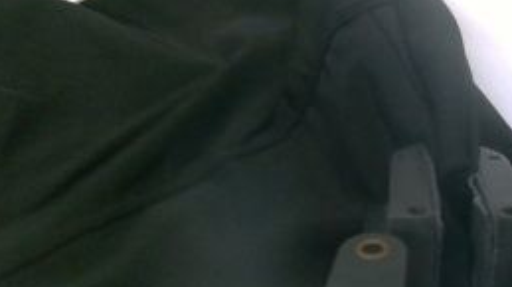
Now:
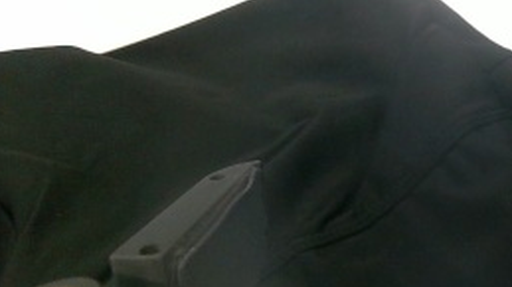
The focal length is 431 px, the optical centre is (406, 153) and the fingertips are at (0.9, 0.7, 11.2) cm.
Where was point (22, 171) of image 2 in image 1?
out of view
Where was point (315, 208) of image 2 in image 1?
[241, 126]
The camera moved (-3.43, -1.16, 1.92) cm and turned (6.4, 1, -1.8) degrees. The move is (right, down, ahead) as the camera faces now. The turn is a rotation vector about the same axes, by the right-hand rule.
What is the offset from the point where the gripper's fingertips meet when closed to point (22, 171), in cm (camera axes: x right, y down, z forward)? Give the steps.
Match in image 1: out of view, so can't triangulate
Depth ≈ 19.9 cm
Right of the camera ≈ -17.9 cm
Down from the camera ≈ 0.8 cm
From the fingertips = (right, down, depth) - fingertips = (-17.9, 0.8, 19.9) - (0.9, 0.7, 11.2) = (-18.8, 0.1, 8.7) cm
Between the fingers? no
